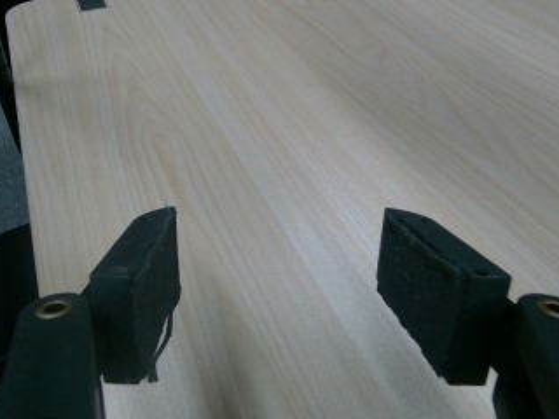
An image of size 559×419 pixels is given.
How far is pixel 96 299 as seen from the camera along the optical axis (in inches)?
2.57

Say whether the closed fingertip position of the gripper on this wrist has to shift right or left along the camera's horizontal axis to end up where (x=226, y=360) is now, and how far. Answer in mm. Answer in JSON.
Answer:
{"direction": "left", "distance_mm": 19}

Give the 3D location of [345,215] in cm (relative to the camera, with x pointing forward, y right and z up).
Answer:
(19.0, 3.2, -0.3)

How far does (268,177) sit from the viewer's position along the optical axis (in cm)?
20.0

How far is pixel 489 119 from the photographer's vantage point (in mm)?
249

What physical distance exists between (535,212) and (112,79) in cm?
25.8

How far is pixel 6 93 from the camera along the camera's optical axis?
8.88 inches

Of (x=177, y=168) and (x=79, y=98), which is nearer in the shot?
(x=177, y=168)

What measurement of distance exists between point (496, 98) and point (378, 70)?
0.260 feet

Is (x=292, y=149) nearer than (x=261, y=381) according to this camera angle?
No

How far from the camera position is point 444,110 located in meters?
0.251

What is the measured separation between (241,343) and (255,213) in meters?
0.063

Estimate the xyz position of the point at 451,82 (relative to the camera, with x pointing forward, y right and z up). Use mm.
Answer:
(272, 118, 87)

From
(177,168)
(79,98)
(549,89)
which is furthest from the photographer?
(549,89)

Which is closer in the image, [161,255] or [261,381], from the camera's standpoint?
[161,255]

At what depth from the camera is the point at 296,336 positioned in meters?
0.149

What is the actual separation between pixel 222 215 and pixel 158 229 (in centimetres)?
9.9

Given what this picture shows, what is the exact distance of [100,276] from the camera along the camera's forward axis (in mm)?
65

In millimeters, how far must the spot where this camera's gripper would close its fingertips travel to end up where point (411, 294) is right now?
41

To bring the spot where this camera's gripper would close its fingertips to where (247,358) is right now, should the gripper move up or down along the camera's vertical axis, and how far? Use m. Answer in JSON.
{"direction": "down", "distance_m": 0.050}

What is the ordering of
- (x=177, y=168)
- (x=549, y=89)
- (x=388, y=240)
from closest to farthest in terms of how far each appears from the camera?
(x=388, y=240), (x=177, y=168), (x=549, y=89)

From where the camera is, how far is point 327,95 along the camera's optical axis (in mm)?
251

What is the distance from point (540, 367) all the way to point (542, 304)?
0.048 ft

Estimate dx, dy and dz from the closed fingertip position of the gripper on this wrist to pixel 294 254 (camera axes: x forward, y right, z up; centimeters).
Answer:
(6.0, 0.8, -1.4)

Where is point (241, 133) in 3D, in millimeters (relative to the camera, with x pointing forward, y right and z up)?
(220, -22, 44)

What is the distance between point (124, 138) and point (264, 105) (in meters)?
0.087

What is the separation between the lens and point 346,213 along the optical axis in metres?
0.190
